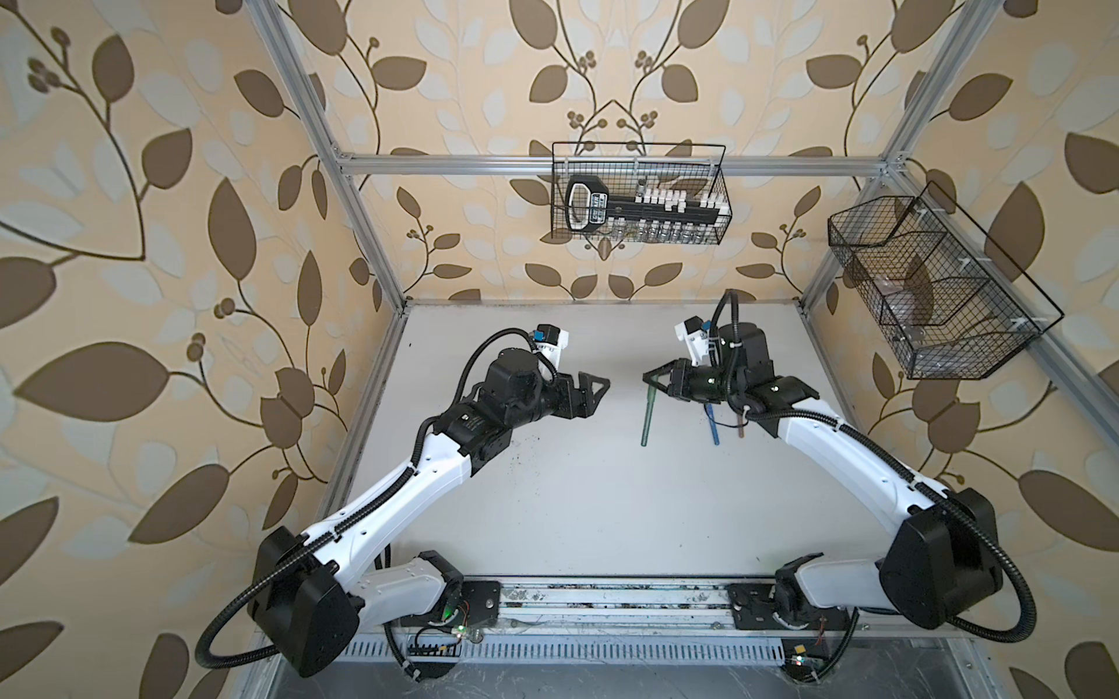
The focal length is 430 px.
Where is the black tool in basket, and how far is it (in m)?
(590, 205), 0.847 m
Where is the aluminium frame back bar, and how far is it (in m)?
(347, 165), 0.930 m
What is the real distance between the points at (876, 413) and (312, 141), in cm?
135.9
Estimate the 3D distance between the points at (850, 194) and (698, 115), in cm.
43.2
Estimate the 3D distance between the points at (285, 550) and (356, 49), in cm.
84.2
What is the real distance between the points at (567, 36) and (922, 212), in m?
0.73
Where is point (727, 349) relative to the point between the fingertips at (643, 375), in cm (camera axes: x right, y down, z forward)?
9.8, -5.0, -16.8
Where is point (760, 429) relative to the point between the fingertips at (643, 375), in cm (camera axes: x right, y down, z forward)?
13.7, 6.4, -19.4
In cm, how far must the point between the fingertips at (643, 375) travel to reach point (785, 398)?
27.5
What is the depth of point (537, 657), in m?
0.71
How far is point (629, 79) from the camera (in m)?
0.82
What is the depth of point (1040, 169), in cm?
63.7
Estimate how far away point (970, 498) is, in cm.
42.8
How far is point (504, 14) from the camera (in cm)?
74.2
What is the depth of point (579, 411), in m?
0.67
